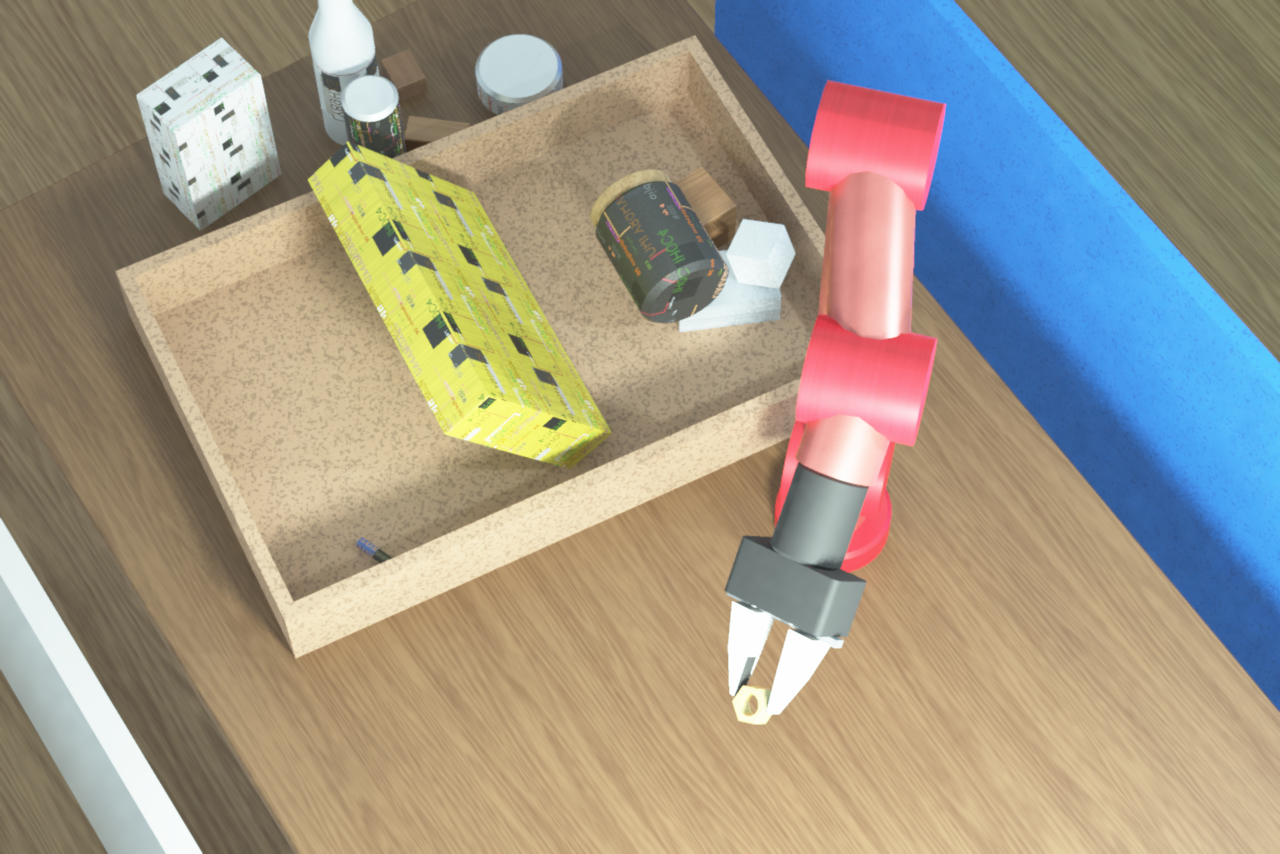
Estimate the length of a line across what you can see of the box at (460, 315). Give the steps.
Actual span ≈ 32.6 cm
Opposite edges: (364, 148), (544, 461)
Span in the image = √((544 − 364)² + (461 − 148)²) = 361 px
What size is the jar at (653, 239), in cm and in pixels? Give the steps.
Actual span ≈ 14.0 cm
Opposite edges: (618, 180), (697, 311)
Span in the image = √((697 − 618)² + (311 − 180)²) = 153 px
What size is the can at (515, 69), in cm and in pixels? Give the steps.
Actual span ≈ 8.5 cm
Opposite edges: (477, 85), (556, 53)
Span in the image = √((556 − 477)² + (85 − 53)²) = 85 px
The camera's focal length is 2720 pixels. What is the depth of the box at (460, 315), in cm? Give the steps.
Depth = focal length × actual span ÷ span in the image = 2720 × 32.6 ÷ 361 = 245.6 cm
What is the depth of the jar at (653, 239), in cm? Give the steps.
Depth = focal length × actual span ÷ span in the image = 2720 × 14.0 ÷ 153 = 248.9 cm
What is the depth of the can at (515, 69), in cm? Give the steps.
Depth = focal length × actual span ÷ span in the image = 2720 × 8.5 ÷ 85 = 272.0 cm
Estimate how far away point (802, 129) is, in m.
3.056
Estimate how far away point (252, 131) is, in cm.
256.5
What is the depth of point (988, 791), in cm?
232.4
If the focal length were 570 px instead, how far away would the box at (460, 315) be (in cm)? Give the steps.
Depth = focal length × actual span ÷ span in the image = 570 × 32.6 ÷ 361 = 51.5 cm
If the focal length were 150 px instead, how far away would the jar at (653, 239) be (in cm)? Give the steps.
Depth = focal length × actual span ÷ span in the image = 150 × 14.0 ÷ 153 = 13.7 cm
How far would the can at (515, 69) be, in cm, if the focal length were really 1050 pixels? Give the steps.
Depth = focal length × actual span ÷ span in the image = 1050 × 8.5 ÷ 85 = 105.0 cm
